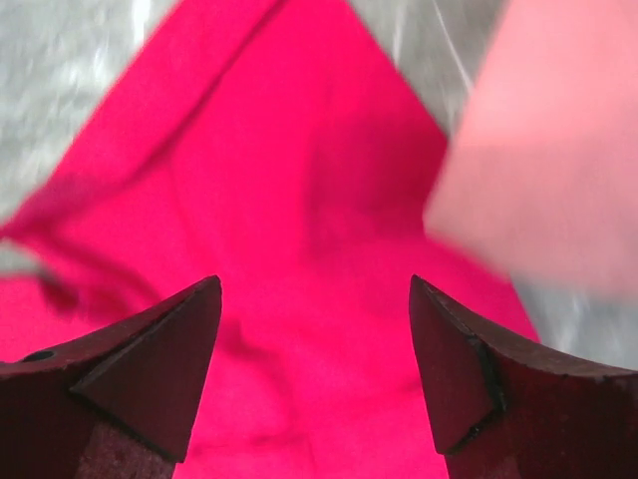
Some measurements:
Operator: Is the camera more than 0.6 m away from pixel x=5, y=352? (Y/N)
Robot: N
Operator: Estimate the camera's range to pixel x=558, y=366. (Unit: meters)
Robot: about 0.065 m
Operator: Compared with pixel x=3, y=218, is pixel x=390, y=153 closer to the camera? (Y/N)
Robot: Y
